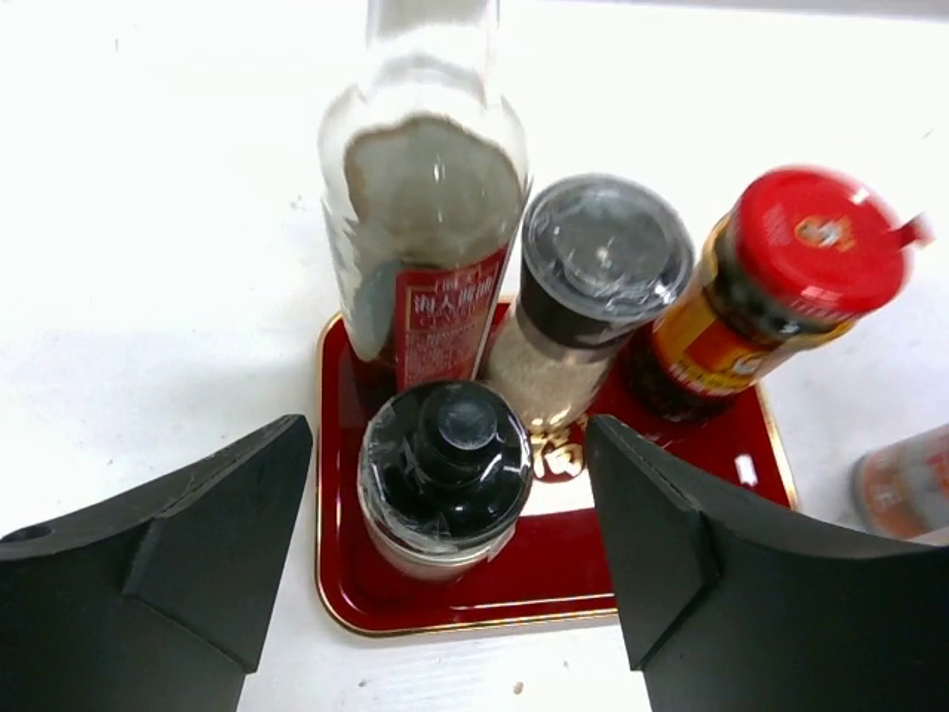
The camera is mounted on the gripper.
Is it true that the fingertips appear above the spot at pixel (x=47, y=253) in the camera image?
no
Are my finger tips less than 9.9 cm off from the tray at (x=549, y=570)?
no
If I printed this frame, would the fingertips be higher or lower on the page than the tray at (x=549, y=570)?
higher
